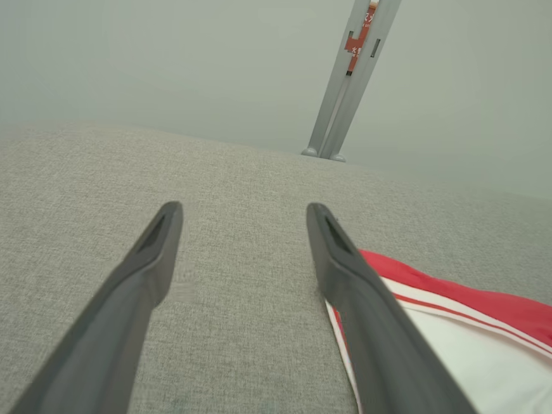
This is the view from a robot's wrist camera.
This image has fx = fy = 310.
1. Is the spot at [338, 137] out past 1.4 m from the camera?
No
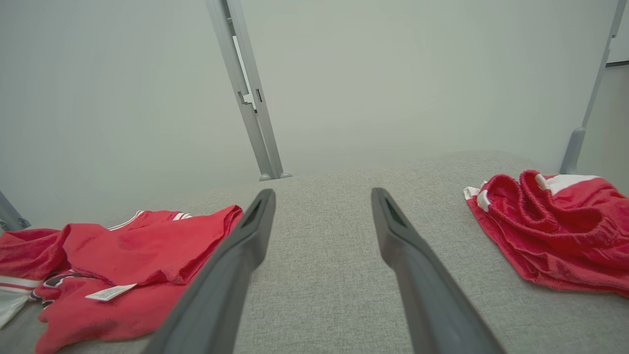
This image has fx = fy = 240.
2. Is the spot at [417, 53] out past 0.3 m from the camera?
Yes
